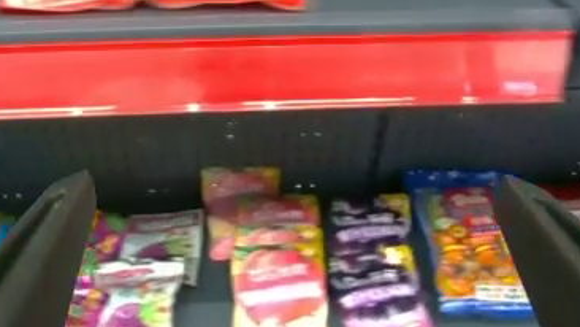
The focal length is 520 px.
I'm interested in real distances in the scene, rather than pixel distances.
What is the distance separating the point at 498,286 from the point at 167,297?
398 mm

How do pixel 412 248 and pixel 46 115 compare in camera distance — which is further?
pixel 412 248

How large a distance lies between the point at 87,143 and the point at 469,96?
53.5 cm

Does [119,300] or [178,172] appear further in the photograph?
[178,172]

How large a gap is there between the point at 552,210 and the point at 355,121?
0.60 m

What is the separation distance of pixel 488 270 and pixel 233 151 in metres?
0.36

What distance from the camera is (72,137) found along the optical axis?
0.69 meters

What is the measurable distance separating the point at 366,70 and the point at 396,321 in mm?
394

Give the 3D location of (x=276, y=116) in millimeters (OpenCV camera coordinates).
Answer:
(-19, -60, 702)

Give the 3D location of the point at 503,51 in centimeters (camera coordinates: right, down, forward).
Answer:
(11.9, -6.2, 31.0)

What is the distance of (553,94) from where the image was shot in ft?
1.04

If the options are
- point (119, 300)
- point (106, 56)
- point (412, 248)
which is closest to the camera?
point (106, 56)

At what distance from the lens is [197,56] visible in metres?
0.29

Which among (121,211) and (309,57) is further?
(121,211)

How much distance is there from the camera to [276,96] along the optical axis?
30.4cm

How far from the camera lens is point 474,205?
2.381 feet

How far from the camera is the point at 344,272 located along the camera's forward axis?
666 millimetres

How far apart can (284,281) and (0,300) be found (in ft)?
1.83

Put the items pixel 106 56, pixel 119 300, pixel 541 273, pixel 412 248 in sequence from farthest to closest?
pixel 412 248
pixel 119 300
pixel 106 56
pixel 541 273

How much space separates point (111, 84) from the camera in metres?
0.29

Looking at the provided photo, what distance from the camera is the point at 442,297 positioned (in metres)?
0.62

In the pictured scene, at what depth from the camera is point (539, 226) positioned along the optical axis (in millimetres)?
113

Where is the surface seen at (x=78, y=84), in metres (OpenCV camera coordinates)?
(-0.118, -0.043, 0.290)
